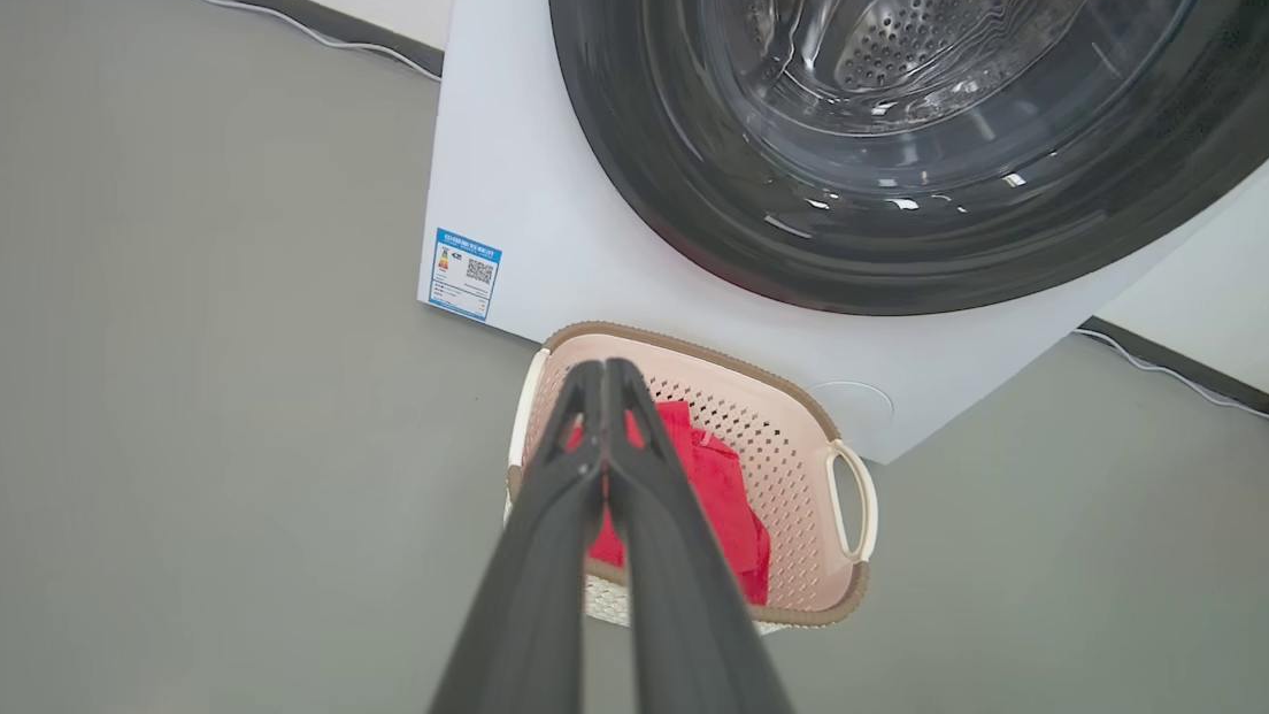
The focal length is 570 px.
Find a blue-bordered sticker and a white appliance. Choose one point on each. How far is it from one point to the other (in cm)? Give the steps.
Blue-bordered sticker: at (462, 261), depth ≈ 62.1 cm
White appliance: at (545, 259), depth ≈ 59.2 cm
Difference across the image ≈ 9.4 cm
Depth difference = 62.1 − 59.2 = 2.9 cm
Distance = √(difference across the image² + depth difference²) = √(9.4² + 2.9²) = 9.8 cm
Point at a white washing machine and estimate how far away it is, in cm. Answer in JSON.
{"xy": [840, 127], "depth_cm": 46.2}
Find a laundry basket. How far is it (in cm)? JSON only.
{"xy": [764, 416], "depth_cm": 59.9}
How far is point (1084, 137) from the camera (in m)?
0.393
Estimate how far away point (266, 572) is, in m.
0.455
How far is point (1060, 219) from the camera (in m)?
0.419
